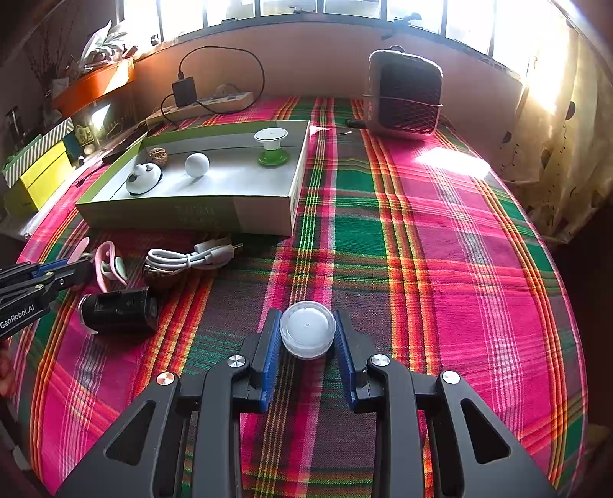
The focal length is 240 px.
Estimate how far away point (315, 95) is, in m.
0.462
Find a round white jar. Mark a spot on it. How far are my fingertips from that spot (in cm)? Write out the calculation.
Where the fingertips would meet: pixel (306, 322), depth ≈ 12.9 cm
Round white jar: pixel (307, 329), depth ≈ 11.0 cm
Ahead = object depth - fingertip depth = 11.0 - 12.9 = -1.9 cm
Right of the fingertips ≈ 0.0 cm
Down from the fingertips ≈ -0.2 cm
Distance = √(ahead² + right² + down²) = √((-1.9)² + 0.0² + (-0.2)²) = 1.9 cm
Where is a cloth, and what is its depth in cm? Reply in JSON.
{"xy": [421, 249], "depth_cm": 16.2}
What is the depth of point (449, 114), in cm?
42.0
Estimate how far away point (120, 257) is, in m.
0.154
